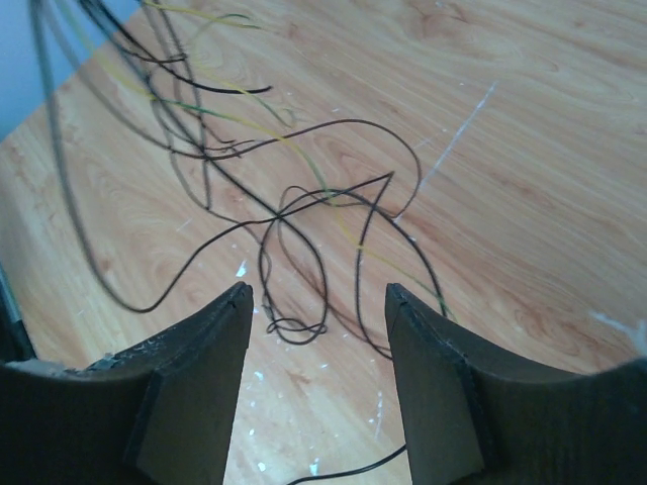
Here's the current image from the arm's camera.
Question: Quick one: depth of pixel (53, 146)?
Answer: ~0.549 metres

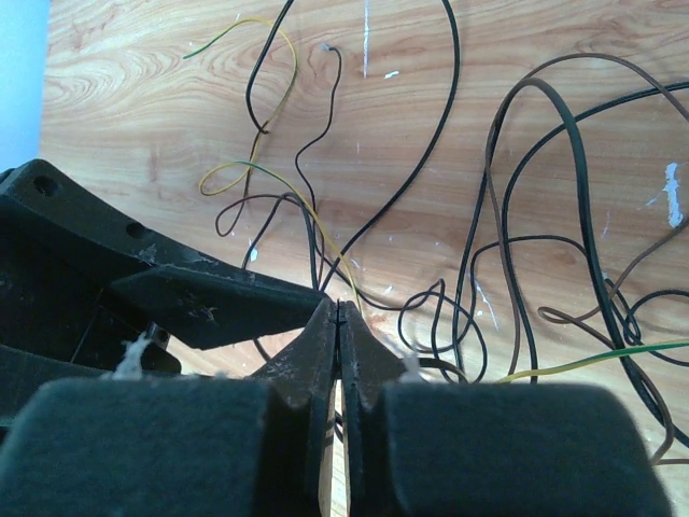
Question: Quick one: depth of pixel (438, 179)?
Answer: ~0.231 metres

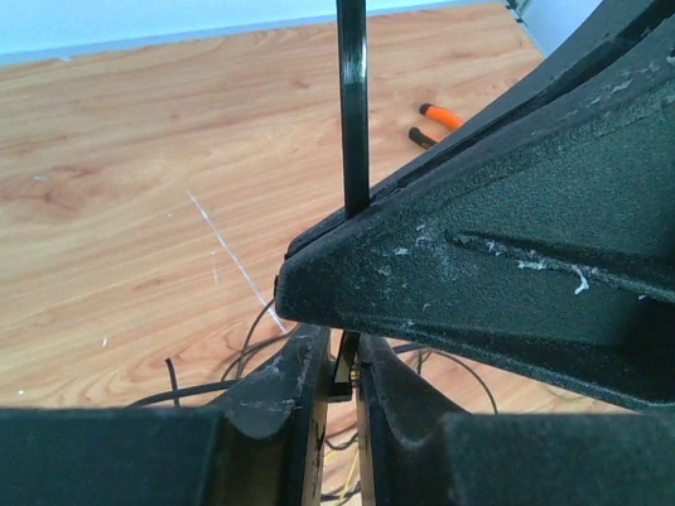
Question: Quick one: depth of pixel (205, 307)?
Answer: ~0.420 metres

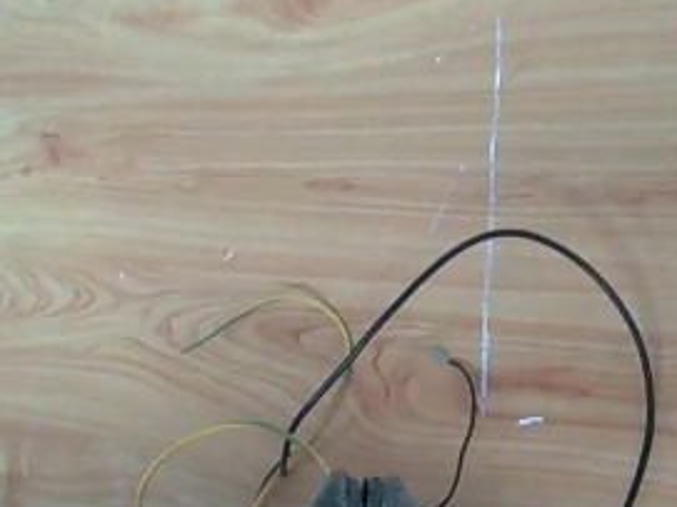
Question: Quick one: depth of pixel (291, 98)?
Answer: ~0.460 metres

